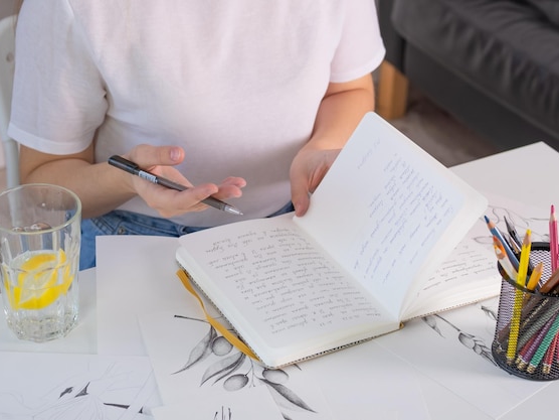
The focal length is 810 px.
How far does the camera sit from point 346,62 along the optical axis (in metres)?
1.14

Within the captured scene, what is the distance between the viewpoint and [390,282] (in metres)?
0.80

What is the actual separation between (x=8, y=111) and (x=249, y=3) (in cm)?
36

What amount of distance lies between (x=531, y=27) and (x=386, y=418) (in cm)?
144

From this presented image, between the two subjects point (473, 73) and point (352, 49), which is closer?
point (352, 49)

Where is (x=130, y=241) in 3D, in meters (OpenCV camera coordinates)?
(-0.17, 0.04, 0.93)

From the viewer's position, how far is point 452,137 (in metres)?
2.41

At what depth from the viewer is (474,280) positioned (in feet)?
2.75

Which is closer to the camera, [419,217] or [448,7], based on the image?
[419,217]

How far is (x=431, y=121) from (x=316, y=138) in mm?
1480

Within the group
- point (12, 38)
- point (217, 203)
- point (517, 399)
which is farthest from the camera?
point (12, 38)

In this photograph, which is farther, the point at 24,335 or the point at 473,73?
the point at 473,73

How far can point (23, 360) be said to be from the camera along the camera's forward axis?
0.76 metres

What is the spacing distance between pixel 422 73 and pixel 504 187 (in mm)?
1316

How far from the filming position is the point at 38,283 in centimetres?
77

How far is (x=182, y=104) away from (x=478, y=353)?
0.47m

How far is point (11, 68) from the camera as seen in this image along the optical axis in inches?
42.9

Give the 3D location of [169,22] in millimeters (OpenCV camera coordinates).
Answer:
(-131, -223, 973)

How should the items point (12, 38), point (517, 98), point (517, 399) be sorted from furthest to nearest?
point (517, 98)
point (12, 38)
point (517, 399)

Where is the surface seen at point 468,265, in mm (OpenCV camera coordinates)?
(201, 59, 865)

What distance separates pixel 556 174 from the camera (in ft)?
3.52

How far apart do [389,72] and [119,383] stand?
6.22ft

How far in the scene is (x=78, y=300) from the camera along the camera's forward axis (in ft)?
2.75
